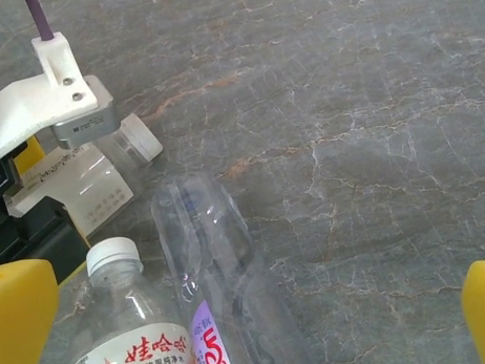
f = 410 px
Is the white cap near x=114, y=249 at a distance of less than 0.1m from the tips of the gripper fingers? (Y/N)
N
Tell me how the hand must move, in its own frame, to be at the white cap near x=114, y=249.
left by 0.094m; down by 0.118m; forward by 0.137m
